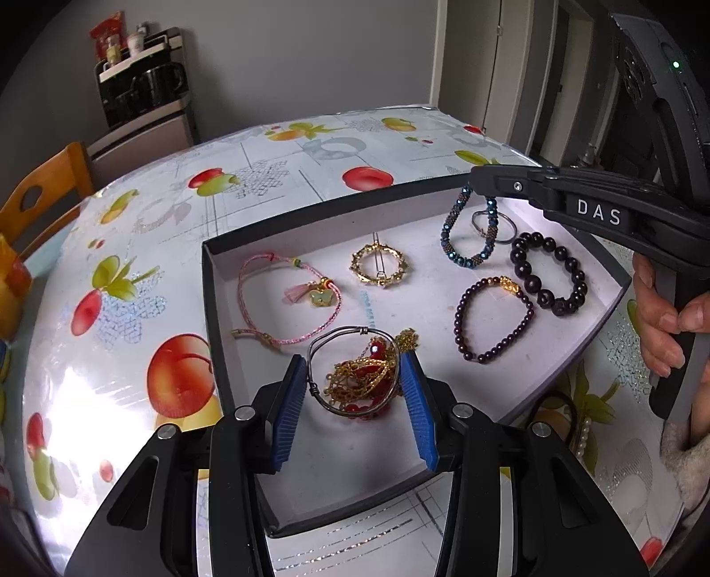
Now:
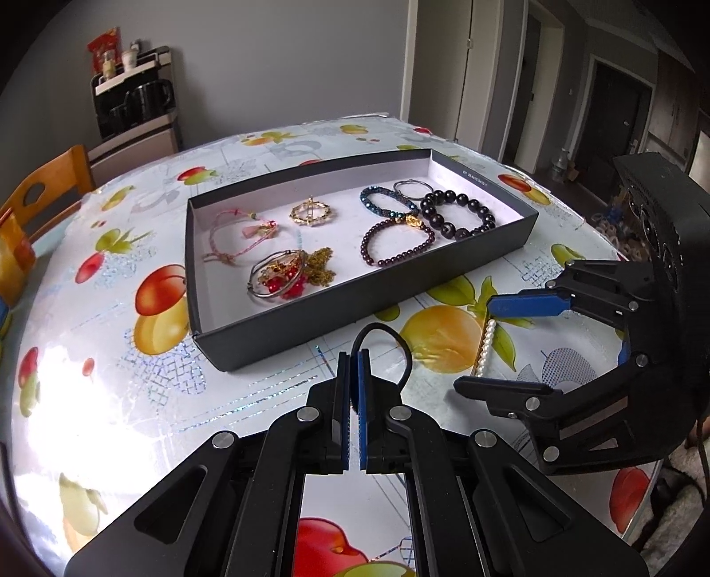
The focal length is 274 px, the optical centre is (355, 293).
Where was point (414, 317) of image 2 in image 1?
hidden
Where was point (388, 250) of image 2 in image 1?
[485, 333]
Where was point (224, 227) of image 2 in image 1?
[256, 276]
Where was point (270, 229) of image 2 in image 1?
[326, 291]
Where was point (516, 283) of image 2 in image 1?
[605, 368]
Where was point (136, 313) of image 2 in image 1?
[152, 409]
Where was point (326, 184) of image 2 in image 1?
[391, 216]
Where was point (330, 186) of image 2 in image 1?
[396, 218]
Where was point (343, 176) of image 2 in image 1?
[414, 205]
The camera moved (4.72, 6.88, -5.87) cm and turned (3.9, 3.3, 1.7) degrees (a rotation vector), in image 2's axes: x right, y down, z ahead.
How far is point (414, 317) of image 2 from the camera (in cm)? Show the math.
In image 1: hidden, so can't triangulate
Estimated depth ≈ 18.0 cm
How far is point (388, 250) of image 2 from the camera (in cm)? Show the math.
In image 1: (485, 333)
Lens distortion: too large to triangulate
Estimated depth ≈ 22.1 cm
